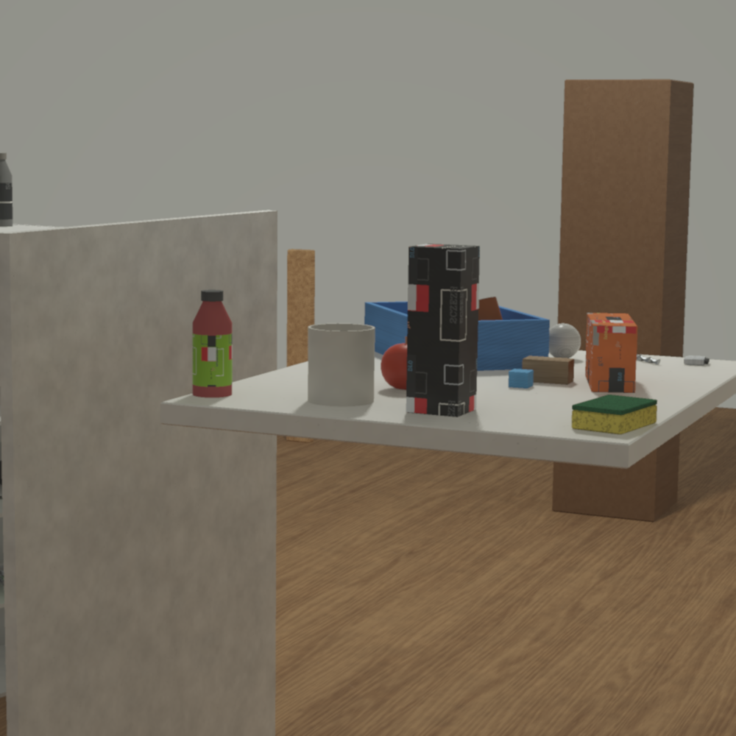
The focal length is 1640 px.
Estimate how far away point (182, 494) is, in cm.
268.4
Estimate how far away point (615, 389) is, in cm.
227.9
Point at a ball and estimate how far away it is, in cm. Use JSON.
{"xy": [564, 341], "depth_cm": 258.0}
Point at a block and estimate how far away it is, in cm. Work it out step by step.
Position in the image: (550, 369)
Endpoints: (522, 368), (573, 371)
Size in pixels = √((573 − 522)² + (371 − 368)²) = 51 px
True size ≈ 7.4 cm
Distance from the camera = focal length × true size ÷ size in pixels = 1640 × 7.4 ÷ 51 = 238.0 cm
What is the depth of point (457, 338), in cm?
205.3
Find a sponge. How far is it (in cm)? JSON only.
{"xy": [614, 414], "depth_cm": 196.0}
